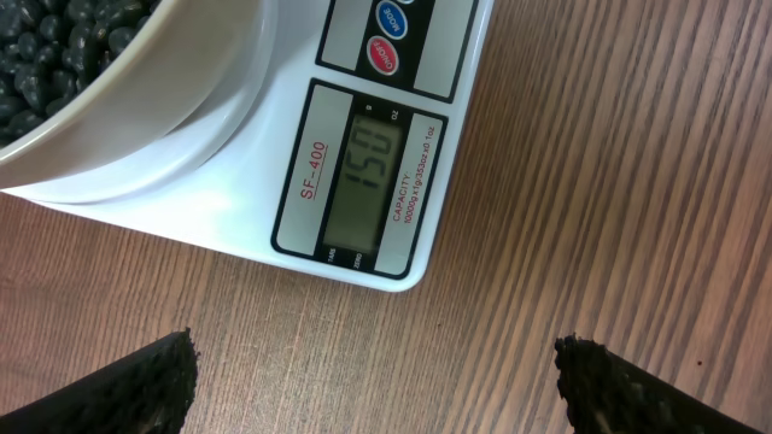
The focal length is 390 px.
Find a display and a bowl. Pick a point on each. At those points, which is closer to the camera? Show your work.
Display: pixel (374, 146), depth ~ 15.3 cm
Bowl: pixel (159, 80), depth ~ 8.0 cm
Compare the depths: 8.0 < 15.3
Closer to the camera: bowl
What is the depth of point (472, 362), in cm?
17.5
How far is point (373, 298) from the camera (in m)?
0.17
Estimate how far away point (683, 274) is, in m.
0.17
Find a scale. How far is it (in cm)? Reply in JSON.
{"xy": [333, 112], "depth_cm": 15.0}
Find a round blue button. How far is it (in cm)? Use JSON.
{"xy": [392, 23], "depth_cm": 15.1}
